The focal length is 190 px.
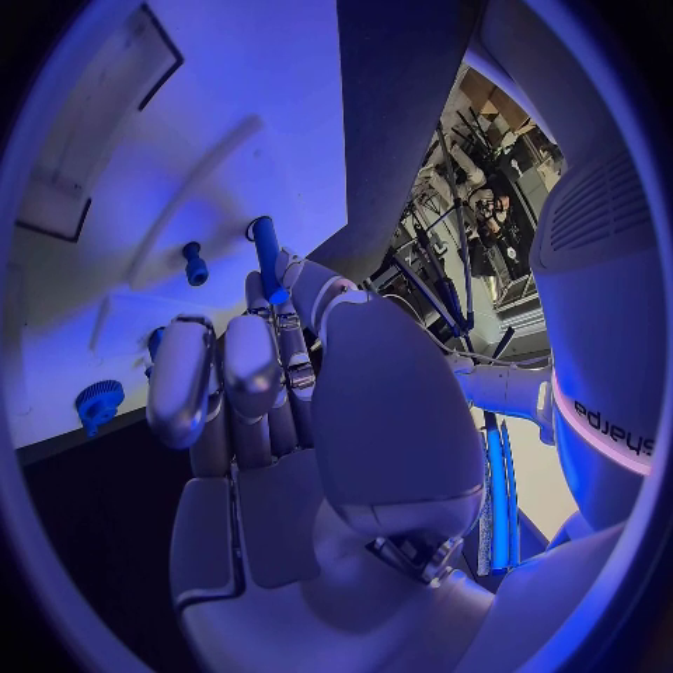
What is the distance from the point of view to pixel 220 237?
0.356ft

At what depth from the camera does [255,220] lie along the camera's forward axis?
121 mm

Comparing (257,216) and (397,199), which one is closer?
(257,216)

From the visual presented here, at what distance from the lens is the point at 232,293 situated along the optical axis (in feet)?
0.57

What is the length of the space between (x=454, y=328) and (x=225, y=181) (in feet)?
2.40

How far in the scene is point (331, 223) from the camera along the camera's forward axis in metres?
0.20

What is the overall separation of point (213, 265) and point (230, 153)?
0.07 meters

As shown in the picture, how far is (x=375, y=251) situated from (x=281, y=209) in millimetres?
351

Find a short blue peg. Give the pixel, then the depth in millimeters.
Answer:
[194, 262], 91 millimeters

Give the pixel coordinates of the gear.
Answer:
(100,404)

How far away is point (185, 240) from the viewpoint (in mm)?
88

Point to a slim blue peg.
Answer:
(267, 257)

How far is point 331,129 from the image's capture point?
98mm

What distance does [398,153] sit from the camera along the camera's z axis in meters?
0.16

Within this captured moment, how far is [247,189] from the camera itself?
0.10 meters

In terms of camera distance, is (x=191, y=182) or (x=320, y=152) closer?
(x=191, y=182)

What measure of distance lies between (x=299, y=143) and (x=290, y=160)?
0.035 ft

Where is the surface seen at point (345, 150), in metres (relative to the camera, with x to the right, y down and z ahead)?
(0.011, -0.119, 0.123)

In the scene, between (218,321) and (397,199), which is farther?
(397,199)

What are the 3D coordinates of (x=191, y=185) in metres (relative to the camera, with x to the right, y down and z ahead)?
(-0.071, -0.061, 0.068)
